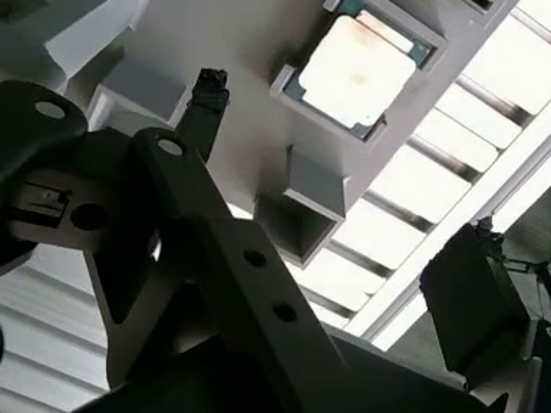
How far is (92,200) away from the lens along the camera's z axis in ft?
0.335

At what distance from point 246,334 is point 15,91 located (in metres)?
0.063

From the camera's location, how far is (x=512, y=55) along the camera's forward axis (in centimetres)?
27.0

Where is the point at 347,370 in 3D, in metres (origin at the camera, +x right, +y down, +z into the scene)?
(0.009, 0.021, 0.073)

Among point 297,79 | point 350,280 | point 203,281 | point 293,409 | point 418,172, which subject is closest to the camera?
point 293,409

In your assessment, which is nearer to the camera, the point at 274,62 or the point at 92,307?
the point at 274,62

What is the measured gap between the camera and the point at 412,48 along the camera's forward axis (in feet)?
0.834

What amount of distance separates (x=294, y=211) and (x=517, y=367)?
216 millimetres

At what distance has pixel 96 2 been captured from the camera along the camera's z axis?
19.0cm

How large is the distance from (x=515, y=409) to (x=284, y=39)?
0.702 feet

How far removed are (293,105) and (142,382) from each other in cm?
21.4

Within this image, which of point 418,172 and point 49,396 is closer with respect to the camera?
point 418,172

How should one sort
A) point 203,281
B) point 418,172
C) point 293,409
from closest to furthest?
point 293,409
point 203,281
point 418,172

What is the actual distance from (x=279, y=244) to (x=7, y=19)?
16.1 cm

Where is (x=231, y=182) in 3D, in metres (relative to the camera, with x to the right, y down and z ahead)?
(-0.023, -0.013, 0.310)

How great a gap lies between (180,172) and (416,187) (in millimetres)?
230

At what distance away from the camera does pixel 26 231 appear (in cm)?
9.9

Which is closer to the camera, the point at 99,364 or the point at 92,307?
the point at 92,307

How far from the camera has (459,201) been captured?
31.7cm

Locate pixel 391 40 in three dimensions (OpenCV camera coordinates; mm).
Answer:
(51, -74, 252)

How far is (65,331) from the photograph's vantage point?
1.269 feet

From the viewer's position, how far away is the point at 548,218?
4.354 feet

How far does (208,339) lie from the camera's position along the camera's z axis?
0.268 ft
